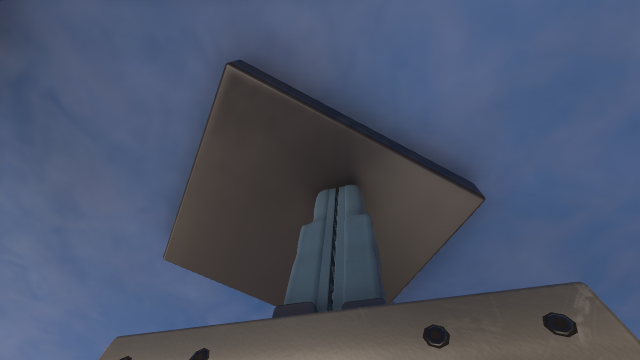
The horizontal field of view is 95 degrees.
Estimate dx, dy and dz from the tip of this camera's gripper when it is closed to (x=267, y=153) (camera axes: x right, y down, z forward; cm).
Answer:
(-3.7, -2.5, -0.9)

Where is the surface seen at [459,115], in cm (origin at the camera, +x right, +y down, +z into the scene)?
(6.9, -3.2, 14.6)

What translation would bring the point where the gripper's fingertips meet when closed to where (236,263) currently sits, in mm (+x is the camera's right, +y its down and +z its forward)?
(-63, 39, 26)

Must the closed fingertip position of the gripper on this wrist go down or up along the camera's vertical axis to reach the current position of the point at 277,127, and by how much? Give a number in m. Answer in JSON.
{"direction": "up", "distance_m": 0.037}

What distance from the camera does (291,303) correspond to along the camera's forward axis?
8.8cm

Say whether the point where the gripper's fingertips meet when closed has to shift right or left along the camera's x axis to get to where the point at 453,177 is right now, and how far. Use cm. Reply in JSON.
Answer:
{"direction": "right", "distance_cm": 5.6}

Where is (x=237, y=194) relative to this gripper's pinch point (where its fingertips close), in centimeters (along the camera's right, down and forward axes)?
(-5.6, -0.4, 0.3)

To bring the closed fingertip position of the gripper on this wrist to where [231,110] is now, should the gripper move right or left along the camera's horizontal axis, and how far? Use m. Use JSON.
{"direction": "left", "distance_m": 0.053}

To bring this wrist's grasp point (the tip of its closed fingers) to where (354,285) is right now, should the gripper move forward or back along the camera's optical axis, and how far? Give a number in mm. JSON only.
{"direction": "back", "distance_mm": 66}

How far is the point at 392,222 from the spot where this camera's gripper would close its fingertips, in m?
0.029

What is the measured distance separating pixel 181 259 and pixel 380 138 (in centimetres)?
14.0

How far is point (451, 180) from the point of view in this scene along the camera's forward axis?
0.143 meters

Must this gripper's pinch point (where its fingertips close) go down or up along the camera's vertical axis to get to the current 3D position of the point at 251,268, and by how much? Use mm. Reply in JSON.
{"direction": "down", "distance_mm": 42}

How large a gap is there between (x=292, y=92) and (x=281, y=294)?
0.411ft

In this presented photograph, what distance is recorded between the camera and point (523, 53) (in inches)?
5.18

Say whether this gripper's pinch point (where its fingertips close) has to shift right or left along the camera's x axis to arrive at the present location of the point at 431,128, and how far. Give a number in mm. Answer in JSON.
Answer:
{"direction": "right", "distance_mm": 45}

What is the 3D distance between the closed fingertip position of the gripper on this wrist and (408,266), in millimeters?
56

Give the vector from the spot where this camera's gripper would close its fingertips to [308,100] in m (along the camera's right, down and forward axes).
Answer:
(-0.017, -0.050, -0.015)

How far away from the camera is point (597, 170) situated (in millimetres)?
152

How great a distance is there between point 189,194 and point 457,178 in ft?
0.466
